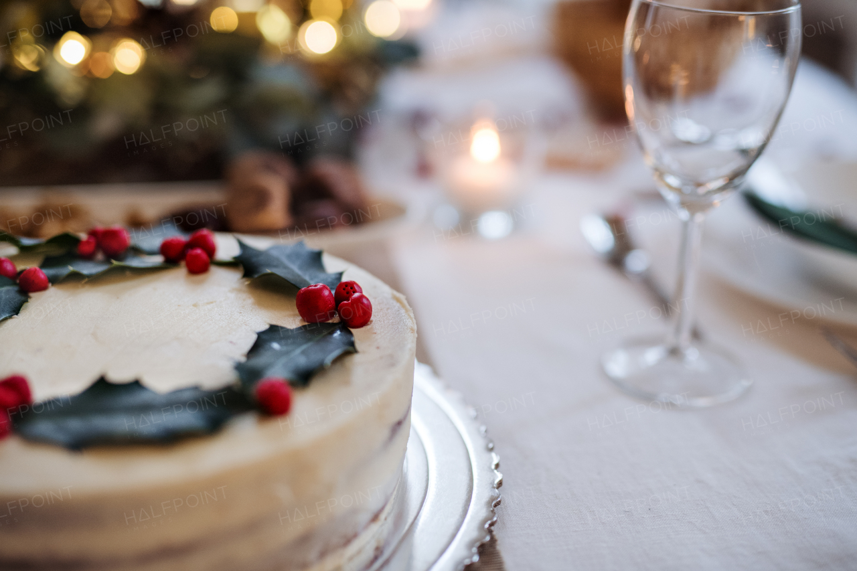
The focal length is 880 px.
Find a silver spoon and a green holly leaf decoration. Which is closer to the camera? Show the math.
Silver spoon: at (624, 254), depth ≈ 50.9 cm
Green holly leaf decoration: at (128, 415), depth ≈ 26.9 cm
Compare the depths: 26.9 < 50.9
Closer to the camera: green holly leaf decoration
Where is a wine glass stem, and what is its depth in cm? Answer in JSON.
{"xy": [685, 284], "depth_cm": 41.2}
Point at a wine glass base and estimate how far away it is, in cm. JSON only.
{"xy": [675, 374], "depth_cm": 41.2}
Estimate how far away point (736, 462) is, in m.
0.354
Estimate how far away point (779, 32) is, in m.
0.355
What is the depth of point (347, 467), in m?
0.281
